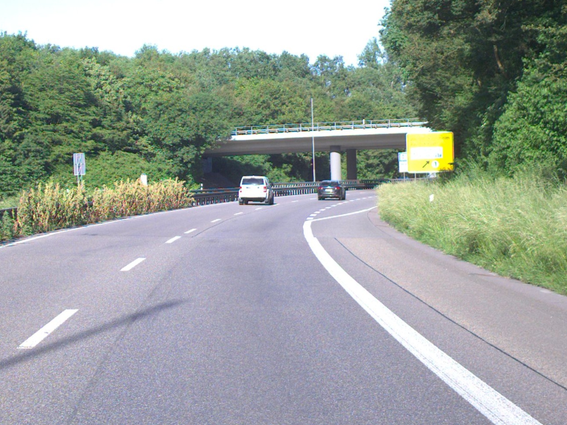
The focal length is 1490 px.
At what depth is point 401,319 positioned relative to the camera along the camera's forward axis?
54.8 ft

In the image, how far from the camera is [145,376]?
464 inches

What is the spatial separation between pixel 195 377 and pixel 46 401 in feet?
5.68

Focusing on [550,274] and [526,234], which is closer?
[550,274]

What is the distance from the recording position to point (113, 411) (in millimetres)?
9911

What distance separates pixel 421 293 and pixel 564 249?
2530 mm

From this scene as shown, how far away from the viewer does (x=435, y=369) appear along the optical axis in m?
12.4

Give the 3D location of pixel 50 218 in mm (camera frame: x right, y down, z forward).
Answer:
(-6808, 176, 43269)

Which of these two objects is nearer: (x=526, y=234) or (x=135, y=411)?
(x=135, y=411)

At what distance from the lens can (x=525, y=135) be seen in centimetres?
4953

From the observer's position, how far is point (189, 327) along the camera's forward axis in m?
15.6

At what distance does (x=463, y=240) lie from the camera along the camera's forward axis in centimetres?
3367

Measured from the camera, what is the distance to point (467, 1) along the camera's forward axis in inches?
2234

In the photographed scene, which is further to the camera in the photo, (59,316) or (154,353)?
(59,316)

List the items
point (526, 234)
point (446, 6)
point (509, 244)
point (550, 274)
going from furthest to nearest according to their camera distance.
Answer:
point (446, 6) > point (509, 244) > point (526, 234) > point (550, 274)

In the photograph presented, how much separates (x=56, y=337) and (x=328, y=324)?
3.09 meters

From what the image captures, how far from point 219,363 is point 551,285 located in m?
11.0

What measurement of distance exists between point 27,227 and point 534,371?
29.0 meters

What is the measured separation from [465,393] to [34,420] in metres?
3.29

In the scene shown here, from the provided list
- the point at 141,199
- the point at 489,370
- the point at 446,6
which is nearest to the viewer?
the point at 489,370

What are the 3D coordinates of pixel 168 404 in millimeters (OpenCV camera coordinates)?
(-793, 1319, 10258)

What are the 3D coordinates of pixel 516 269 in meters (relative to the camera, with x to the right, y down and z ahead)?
(3.97, 0.97, 25.51)

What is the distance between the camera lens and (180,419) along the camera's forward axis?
9.66 m
